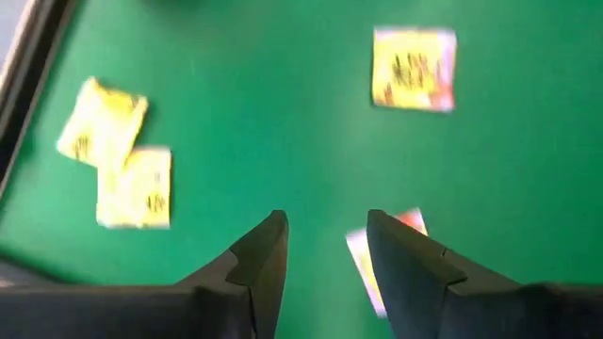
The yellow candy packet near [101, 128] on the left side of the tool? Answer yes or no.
yes
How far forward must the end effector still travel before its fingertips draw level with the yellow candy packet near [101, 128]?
21.8 centimeters
